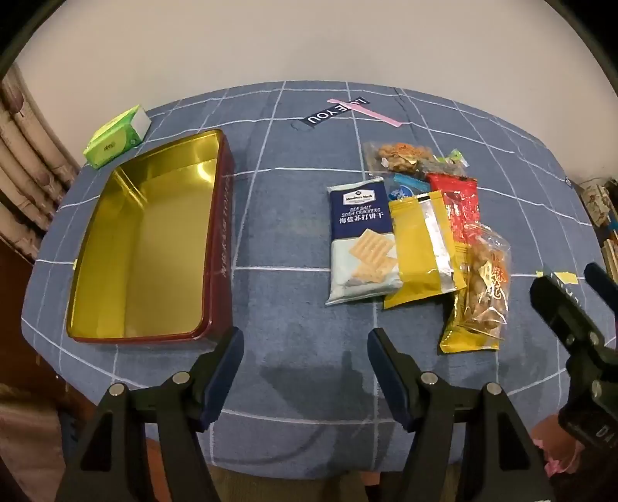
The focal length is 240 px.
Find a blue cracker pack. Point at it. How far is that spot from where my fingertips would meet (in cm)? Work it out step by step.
Where the fingertips would meet: pixel (303, 328), depth ≈ 13.1 cm
Blue cracker pack: pixel (363, 251), depth ≈ 18.4 cm
Ahead = object depth - fingertip depth = 18.4 - 13.1 = 5.3 cm
Right of the fingertips ≈ 4.7 cm
Down from the fingertips ≈ -4.6 cm
Distance = √(ahead² + right² + down²) = √(5.3² + 4.7² + (-4.6)²) = 8.4 cm
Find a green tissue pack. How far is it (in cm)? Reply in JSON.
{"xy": [125, 131], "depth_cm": 29.3}
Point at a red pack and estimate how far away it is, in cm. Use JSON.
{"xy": [460, 194], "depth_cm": 19.1}
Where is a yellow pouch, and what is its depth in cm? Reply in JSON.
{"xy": [430, 270], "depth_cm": 16.9}
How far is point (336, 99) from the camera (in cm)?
33.7
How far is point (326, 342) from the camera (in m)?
0.18
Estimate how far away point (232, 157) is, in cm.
26.3
